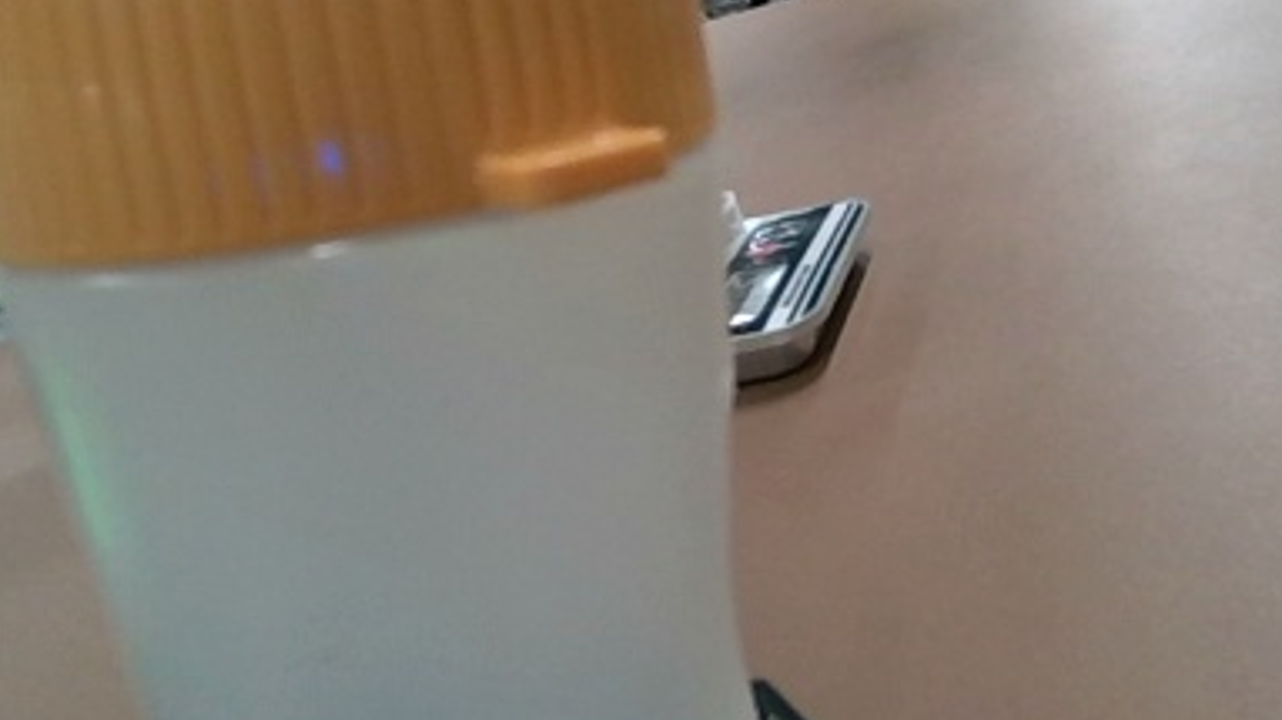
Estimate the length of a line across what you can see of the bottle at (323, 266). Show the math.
Real size ≈ 4.9 cm
Endpoints: (6, 307), (717, 217)
Size in pixels = √((717 - 6)² + (307 - 217)²) = 717 px
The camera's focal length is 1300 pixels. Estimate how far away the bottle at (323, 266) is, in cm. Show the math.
Depth = focal length · real size / size in pixels = 1300 · 4.9 / 717 = 8.9 cm
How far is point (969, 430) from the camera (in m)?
0.356
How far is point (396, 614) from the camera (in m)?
0.085
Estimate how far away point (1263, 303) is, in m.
0.376
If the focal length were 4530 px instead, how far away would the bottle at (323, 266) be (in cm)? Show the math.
Depth = focal length · real size / size in pixels = 4530 · 4.9 / 717 = 31.0 cm
